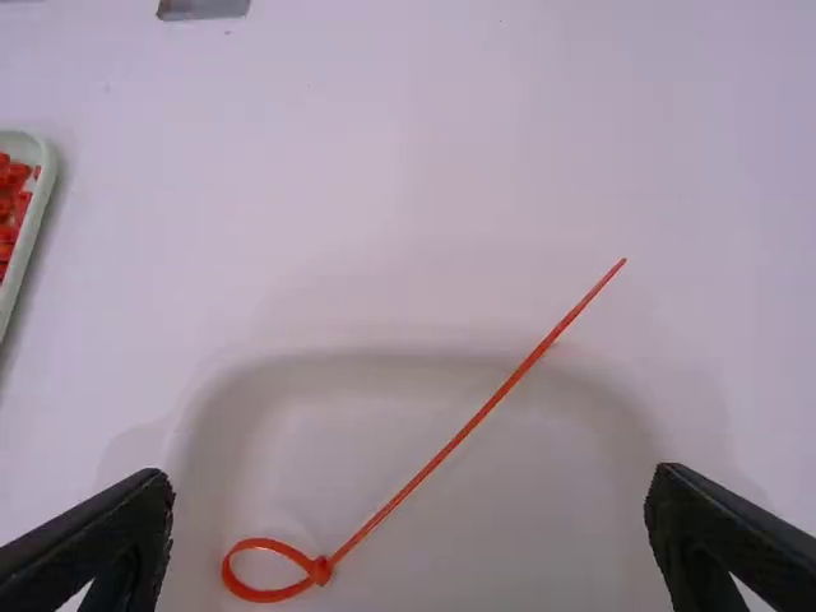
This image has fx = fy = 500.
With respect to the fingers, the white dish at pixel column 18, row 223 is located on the left.
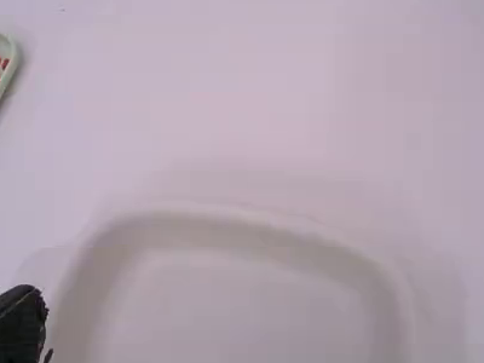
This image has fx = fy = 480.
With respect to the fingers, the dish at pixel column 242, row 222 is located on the left.
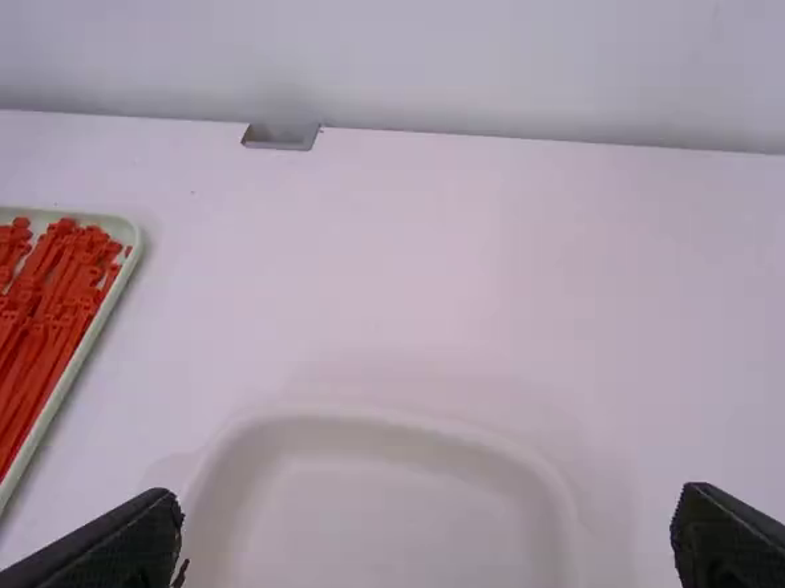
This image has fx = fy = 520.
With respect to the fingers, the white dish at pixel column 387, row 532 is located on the left.
